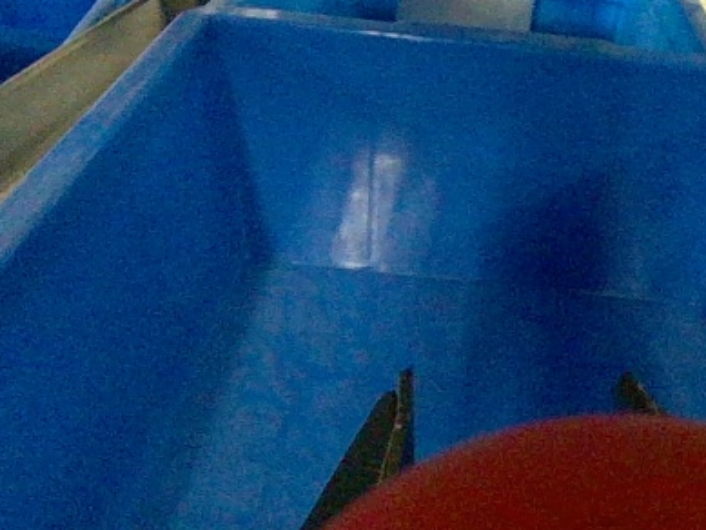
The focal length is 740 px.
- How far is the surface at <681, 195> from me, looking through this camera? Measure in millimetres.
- 422 millimetres or so.
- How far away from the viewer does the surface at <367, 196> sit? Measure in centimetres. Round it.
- Roughly 47 centimetres.
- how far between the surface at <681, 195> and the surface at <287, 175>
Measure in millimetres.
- About 242 millimetres apart.
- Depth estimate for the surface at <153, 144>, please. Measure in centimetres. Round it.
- The surface at <153, 144> sits about 35 centimetres away.
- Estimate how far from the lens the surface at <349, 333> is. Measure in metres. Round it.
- 0.46 metres or so.
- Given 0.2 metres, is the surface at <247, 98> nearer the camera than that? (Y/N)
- N
